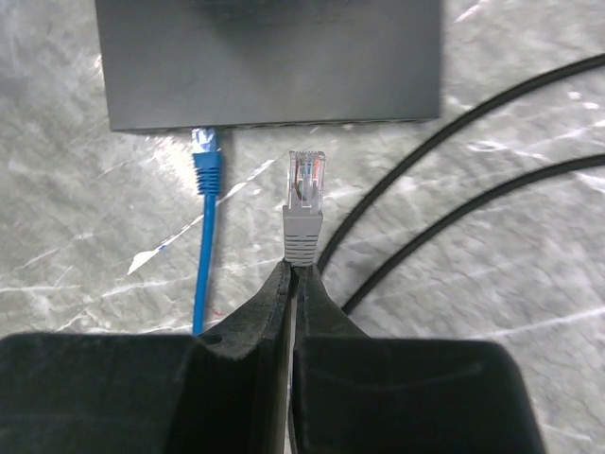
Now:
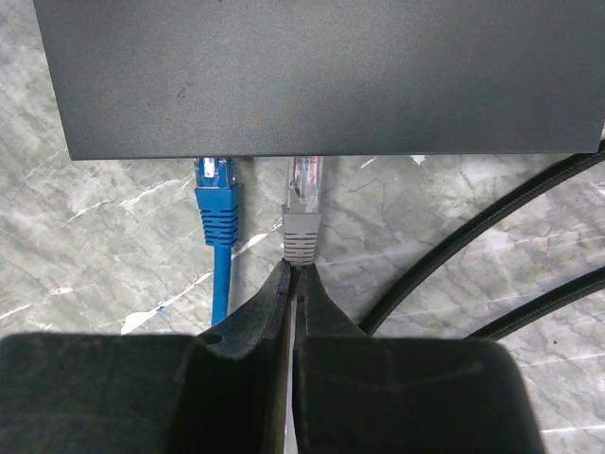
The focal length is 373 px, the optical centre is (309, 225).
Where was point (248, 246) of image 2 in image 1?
[231, 193]
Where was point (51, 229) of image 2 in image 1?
[83, 184]
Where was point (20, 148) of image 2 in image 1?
[68, 123]
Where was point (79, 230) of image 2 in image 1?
[105, 184]
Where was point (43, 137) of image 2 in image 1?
[86, 115]
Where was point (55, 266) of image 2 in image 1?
[82, 214]
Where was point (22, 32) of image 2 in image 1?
[81, 44]
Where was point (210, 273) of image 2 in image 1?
[202, 216]
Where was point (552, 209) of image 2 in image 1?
[439, 160]
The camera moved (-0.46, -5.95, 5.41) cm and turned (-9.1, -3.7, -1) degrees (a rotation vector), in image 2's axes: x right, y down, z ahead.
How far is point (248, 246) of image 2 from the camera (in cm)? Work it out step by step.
Same point in image 1: (231, 193)
Lens distortion: small
Corrected for the turn = (231, 193) rotated by (9.1, 3.7, 1) degrees = (255, 132)
Disparity in y = 132 − 246 = -114 px
Pixels from centre = 132 − 225 = -93 px
Depth = (focal length × move down − pixels from centre × move ahead) ÷ disparity = (373 × (-5.95) − (-93) × 5.41) ÷ (-114) = (-2219.35 − (-503.13)) ÷ (-114) = -1716.22 ÷ (-114) = 15.1 cm
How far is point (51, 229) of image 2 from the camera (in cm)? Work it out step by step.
Same point in image 1: (83, 184)
Lens distortion: small
Corrected for the turn = (83, 184) rotated by (9.1, 3.7, 1) degrees = (110, 121)
Disparity in y = 121 − 229 = -108 px
Pixels from centre = 121 − 225 = -104 px
Depth = (focal length × move down − pixels from centre × move ahead) ÷ disparity = (373 × (-5.95) − (-104) × 5.41) ÷ (-108) = (-2219.35 − (-562.64)) ÷ (-108) = -1656.71 ÷ (-108) = 15.3 cm
